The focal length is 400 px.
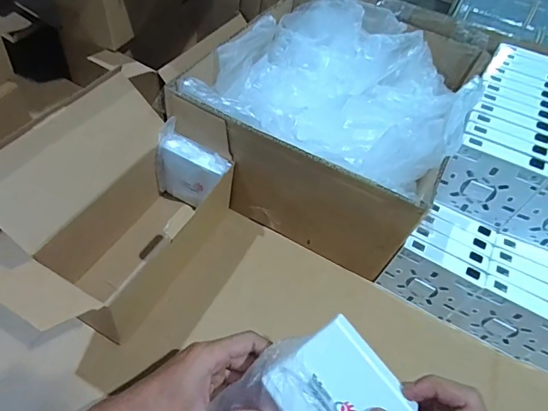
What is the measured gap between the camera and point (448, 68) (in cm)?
61.0

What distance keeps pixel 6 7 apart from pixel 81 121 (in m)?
0.355

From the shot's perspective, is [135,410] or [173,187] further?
[173,187]

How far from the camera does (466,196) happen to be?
1.529 ft

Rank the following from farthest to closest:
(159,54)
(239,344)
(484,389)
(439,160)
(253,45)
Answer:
1. (159,54)
2. (253,45)
3. (484,389)
4. (439,160)
5. (239,344)

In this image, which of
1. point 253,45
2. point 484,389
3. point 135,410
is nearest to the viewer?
point 135,410

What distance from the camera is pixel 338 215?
1.497 ft

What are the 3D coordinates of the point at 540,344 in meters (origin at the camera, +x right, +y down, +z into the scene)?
(0.277, 0.146, 0.444)

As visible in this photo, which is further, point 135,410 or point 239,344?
point 239,344

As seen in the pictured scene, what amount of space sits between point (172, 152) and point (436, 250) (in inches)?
12.41

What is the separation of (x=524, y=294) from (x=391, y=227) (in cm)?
15.0

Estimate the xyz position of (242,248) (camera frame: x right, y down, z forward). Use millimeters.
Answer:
(-41, 54, 501)

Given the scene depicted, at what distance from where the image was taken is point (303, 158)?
411mm

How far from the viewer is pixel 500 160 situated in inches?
16.67

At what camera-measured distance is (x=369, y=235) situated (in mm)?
451

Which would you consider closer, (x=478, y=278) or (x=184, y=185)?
(x=478, y=278)

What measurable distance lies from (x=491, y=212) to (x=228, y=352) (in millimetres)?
329

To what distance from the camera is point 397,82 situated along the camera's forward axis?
0.564m

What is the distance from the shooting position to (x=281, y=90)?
503mm

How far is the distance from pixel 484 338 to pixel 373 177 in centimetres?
22.5

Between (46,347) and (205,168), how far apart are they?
0.253m

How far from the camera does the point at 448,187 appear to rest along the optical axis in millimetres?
468

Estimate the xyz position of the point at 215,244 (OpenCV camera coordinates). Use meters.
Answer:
(-0.075, 0.049, 0.495)
